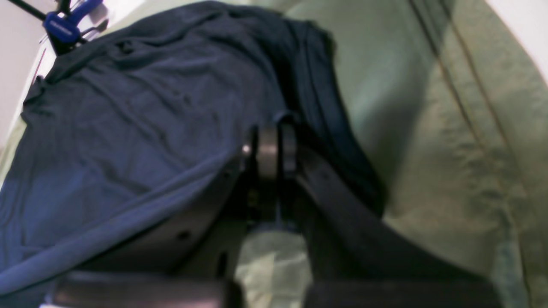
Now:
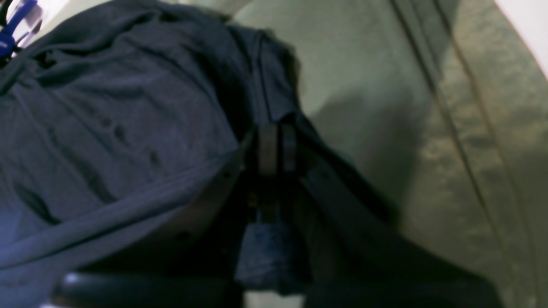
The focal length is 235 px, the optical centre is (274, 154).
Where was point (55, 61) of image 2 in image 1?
[133, 50]
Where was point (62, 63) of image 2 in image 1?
[141, 51]
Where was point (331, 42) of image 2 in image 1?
[362, 28]
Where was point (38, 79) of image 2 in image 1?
[117, 63]
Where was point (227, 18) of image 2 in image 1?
[281, 13]
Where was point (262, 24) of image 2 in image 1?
[309, 16]
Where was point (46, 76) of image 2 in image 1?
[126, 60]
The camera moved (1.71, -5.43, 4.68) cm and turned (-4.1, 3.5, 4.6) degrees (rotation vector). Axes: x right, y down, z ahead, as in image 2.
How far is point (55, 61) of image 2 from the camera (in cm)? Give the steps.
Match in image 1: (133, 50)
Lens distortion: small
With the camera's turn undone = (133, 50) rotated by (4.1, -3.5, -4.6) degrees = (98, 38)
Disparity in x = 98 − 55 = 43 px
Pixels from centre = 98 − 274 = -176 px
Depth = (focal length × move right − pixels from centre × move ahead) / disparity = (235 × 1.71 − (-176) × 4.68) / 43 = (401.85 − (-823.68)) / 43 = 1225.53 / 43 = 28.5 cm
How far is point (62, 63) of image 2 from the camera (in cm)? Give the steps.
Match in image 1: (141, 51)
Lens distortion: small
With the camera's turn undone = (141, 51) rotated by (4.1, -3.5, -4.6) degrees = (107, 38)
Disparity in x = 107 − 62 = 45 px
Pixels from centre = 107 − 274 = -167 px
Depth = (focal length × move right − pixels from centre × move ahead) / disparity = (235 × 1.71 − (-167) × 4.68) / 45 = (401.85 − (-781.56)) / 45 = 1183.41 / 45 = 26.3 cm
